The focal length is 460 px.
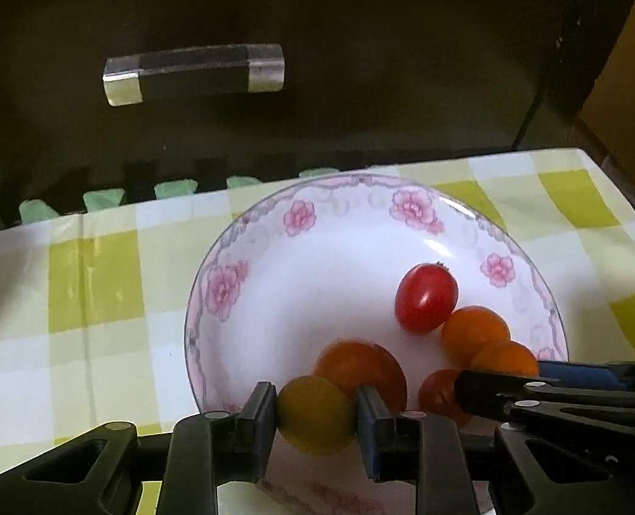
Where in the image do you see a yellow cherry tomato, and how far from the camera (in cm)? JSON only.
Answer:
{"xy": [314, 415], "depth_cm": 13.6}

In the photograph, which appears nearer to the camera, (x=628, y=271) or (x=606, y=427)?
(x=606, y=427)

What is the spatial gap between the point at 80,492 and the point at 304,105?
238 millimetres

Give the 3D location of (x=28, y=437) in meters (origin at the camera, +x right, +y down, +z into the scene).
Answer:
(-0.142, 0.085, 0.176)

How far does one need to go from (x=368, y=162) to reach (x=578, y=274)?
6.45 inches

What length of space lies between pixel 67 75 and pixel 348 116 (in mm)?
167

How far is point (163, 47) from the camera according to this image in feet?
0.678

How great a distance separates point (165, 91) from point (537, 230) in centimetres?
24.9

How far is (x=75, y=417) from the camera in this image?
0.616 ft

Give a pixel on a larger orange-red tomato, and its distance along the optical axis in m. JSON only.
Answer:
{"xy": [362, 369], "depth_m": 0.170}

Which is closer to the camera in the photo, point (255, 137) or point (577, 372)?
point (577, 372)

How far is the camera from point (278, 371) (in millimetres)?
210

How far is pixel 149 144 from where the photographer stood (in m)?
0.253

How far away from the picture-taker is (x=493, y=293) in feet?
0.791

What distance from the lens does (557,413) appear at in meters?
0.104

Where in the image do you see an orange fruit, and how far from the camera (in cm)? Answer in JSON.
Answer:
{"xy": [476, 333], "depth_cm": 20.3}

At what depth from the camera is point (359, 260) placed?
25.0 centimetres

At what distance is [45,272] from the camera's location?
229 millimetres

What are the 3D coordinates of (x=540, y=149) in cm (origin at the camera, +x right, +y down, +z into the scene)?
(17.9, -9.0, 32.8)

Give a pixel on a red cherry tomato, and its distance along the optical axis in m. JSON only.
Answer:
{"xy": [426, 297], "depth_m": 0.215}

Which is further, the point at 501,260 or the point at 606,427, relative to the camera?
the point at 501,260

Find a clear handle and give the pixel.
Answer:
(194, 74)
